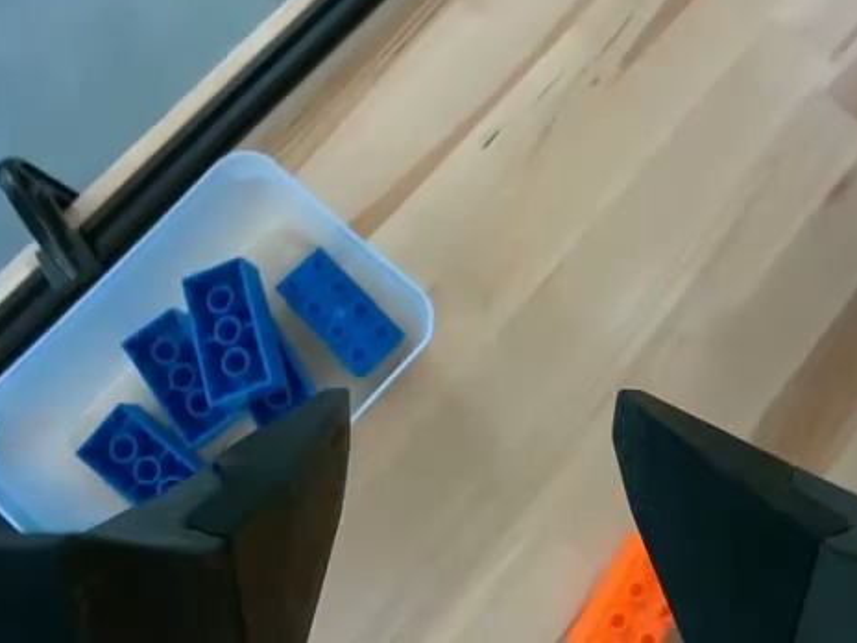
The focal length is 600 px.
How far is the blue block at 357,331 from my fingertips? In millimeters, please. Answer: Approx. 201 mm
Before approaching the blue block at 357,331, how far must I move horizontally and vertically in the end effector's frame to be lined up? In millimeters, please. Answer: Left: 52 mm, down: 56 mm
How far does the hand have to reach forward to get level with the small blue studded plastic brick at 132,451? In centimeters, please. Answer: Approx. 15.7 cm
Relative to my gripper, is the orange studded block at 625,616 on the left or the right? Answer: Right
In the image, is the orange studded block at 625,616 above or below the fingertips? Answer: Below
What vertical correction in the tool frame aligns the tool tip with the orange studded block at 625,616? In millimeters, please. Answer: Down: 186 mm
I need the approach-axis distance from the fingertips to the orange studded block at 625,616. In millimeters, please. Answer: Approx. 131 mm
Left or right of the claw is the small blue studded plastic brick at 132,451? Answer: Left
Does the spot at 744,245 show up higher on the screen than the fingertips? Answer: Yes
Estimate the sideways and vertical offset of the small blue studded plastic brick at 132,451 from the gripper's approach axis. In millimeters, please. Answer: Left: 162 mm, down: 108 mm
